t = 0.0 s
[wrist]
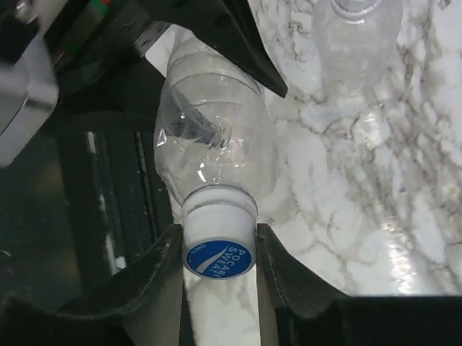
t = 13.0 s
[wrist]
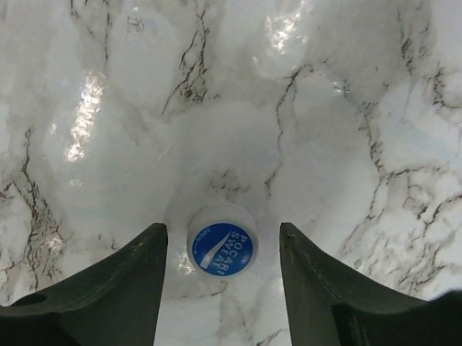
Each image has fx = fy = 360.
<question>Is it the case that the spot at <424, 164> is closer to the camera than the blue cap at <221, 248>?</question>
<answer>No.</answer>
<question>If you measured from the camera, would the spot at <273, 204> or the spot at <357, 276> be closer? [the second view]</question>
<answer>The spot at <357, 276>.</answer>
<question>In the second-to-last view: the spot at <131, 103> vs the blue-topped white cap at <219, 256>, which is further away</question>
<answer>The spot at <131, 103>.</answer>
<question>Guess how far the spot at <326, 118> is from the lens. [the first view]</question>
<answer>41.2 cm.</answer>
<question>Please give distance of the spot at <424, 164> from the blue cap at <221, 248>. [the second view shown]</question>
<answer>9.5 cm.</answer>
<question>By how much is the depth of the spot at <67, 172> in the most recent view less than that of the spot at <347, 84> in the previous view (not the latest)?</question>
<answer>19.4 cm.</answer>
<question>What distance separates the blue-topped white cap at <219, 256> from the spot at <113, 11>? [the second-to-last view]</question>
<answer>10.2 cm.</answer>
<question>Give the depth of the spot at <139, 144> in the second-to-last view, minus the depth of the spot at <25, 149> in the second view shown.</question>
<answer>34.8 cm.</answer>
